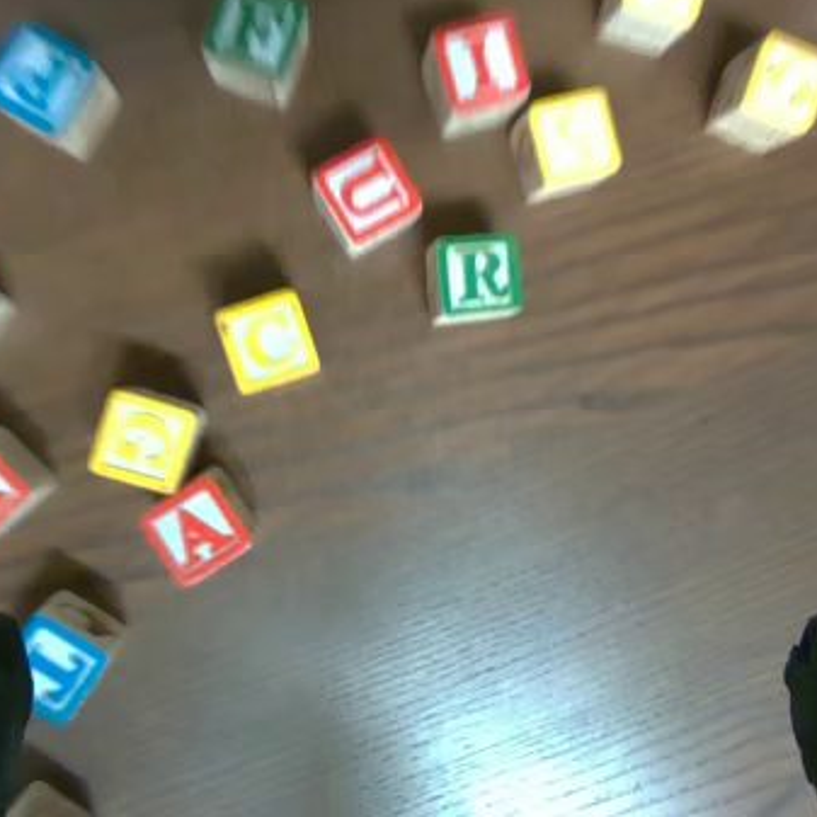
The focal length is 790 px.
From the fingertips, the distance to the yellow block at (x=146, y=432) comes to 20 cm.
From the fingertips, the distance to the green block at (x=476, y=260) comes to 21 cm.
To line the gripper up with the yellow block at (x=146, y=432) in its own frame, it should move 9 cm left and 6 cm down.
